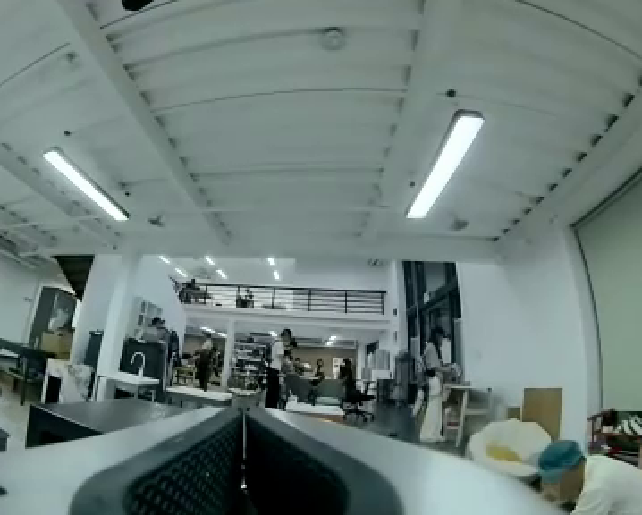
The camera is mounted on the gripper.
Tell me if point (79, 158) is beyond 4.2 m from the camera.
No
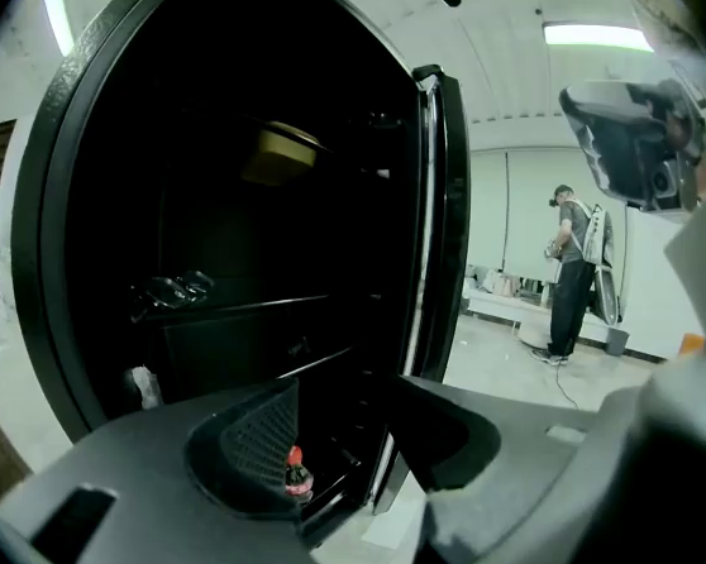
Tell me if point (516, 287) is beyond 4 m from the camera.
No
